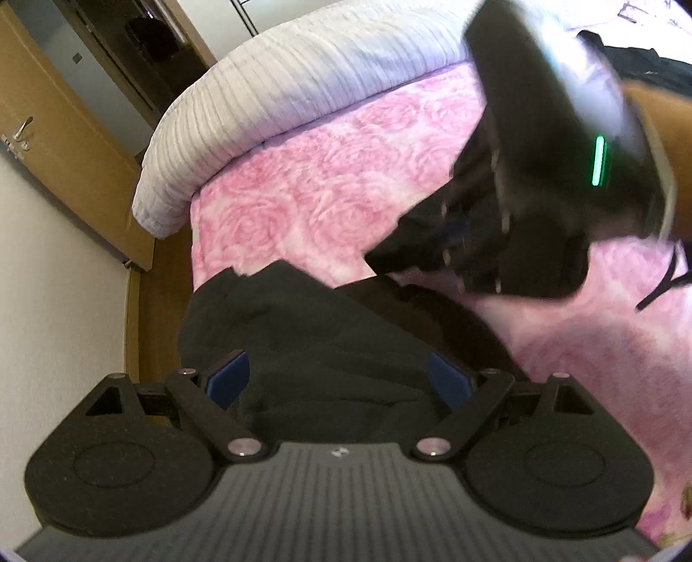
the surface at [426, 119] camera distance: 17.6 inches.
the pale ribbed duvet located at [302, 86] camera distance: 18.9 inches.
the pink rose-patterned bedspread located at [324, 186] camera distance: 17.2 inches.
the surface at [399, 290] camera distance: 11.3 inches.
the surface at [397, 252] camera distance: 11.1 inches.
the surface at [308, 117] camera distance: 20.6 inches.
